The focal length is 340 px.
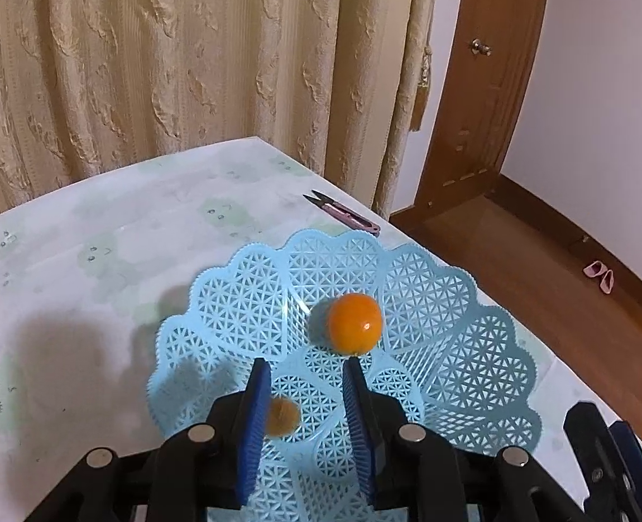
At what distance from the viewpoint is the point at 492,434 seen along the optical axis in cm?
16.3

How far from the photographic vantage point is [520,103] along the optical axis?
1.81 m

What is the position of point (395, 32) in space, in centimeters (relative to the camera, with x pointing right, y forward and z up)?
(19.2, 71.0, 57.5)

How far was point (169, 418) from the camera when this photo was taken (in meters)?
0.14

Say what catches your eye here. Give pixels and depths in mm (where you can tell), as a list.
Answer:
- small brown fruit [282,415]
- orange [353,322]: 217 mm
- table [98,258]: 279 mm
- blue lattice basket [450,303]: 233 mm

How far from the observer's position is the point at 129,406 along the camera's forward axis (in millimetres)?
183

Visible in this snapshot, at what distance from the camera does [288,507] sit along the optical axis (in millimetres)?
137

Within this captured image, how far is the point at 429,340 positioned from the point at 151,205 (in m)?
0.32

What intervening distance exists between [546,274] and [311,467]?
197.9 centimetres

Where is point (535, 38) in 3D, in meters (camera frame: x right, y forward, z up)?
(1.333, 1.476, 1.394)

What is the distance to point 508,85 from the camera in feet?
5.17

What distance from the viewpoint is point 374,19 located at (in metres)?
0.66

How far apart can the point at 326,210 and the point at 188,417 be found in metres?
0.27

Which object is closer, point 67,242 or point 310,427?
point 310,427

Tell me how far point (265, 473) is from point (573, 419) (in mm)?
160

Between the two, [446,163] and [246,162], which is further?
[446,163]

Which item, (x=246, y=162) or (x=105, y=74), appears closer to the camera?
(x=246, y=162)

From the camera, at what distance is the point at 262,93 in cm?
66.6
